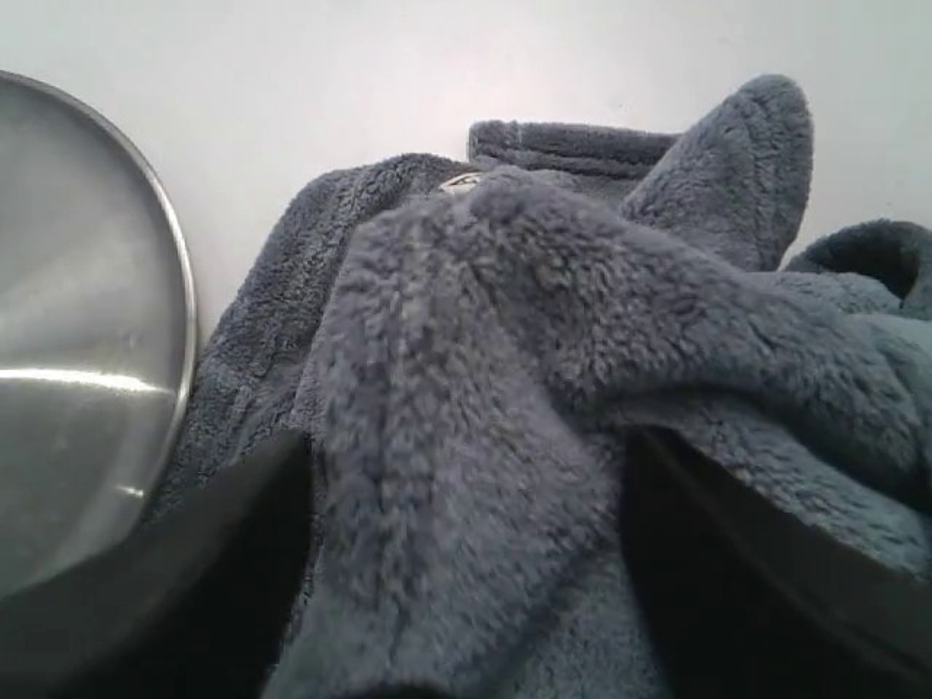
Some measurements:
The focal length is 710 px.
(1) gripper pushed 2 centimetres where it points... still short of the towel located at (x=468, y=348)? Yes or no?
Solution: no
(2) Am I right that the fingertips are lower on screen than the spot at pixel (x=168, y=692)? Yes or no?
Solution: no
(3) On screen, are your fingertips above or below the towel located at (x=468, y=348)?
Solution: below
